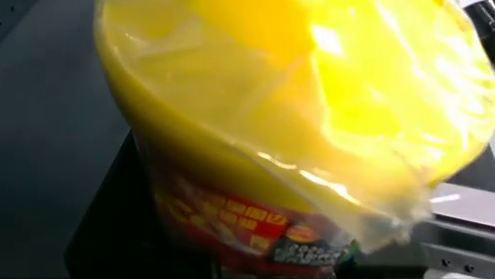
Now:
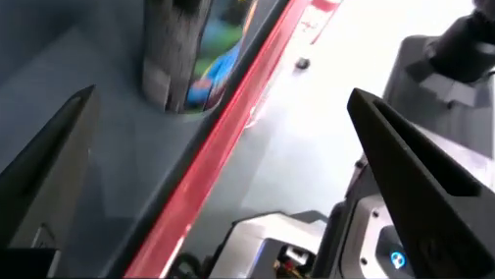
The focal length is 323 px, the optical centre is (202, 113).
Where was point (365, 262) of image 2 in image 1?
out of view
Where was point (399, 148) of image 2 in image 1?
on the gripper
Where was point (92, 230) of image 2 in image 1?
out of view
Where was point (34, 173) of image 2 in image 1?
on the gripper
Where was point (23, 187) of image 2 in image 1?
on the gripper
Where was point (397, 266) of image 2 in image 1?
out of view
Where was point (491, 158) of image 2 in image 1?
out of view
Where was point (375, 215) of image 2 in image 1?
out of view
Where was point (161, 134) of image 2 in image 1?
out of view
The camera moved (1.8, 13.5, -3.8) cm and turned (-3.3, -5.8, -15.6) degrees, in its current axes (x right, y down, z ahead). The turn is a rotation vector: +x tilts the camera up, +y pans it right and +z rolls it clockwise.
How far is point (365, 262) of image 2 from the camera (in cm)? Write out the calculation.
Same point in image 1: out of view, so can't triangulate
Depth by eye ≈ 35.4 cm
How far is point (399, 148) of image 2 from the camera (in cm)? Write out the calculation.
Same point in image 1: it moves with the camera, so can't triangulate
Depth by eye ≈ 9.4 cm
